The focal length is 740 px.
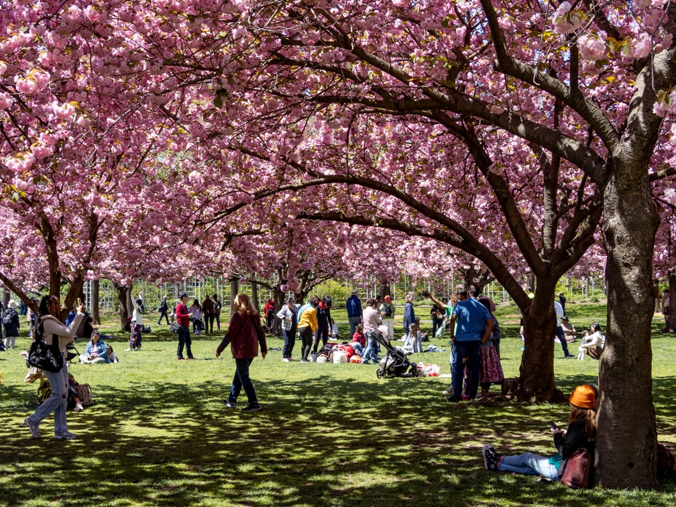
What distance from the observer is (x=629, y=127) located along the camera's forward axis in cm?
608

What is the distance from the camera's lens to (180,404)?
11.7m

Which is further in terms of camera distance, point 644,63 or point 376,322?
point 376,322

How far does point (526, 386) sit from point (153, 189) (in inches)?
256

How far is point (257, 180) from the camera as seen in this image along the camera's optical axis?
1266 centimetres

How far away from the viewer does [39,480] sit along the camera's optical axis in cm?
666

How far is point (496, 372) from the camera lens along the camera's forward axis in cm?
1198

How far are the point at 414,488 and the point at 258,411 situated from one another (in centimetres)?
490

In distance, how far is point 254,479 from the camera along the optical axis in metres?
6.77

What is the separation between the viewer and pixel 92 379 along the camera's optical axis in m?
15.4

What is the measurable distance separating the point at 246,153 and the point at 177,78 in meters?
2.75

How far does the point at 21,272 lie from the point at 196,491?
31.3 meters

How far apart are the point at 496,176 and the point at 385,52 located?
8.46ft

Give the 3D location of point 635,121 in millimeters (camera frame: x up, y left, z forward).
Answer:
(1073, -2423, 6031)

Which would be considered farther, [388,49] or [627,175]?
[388,49]

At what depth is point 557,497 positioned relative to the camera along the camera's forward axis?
6053 mm

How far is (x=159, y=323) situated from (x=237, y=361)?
34389 mm

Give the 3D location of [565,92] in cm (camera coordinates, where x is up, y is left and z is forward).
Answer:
(146, -206, 670)

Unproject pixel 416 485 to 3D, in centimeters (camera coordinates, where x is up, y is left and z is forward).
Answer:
(-204, -69, 646)

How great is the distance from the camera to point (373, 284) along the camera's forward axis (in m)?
47.0

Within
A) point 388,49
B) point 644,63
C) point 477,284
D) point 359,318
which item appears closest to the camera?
point 644,63

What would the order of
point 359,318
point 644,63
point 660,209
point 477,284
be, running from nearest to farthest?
point 644,63
point 660,209
point 359,318
point 477,284

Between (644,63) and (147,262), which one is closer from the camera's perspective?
(644,63)
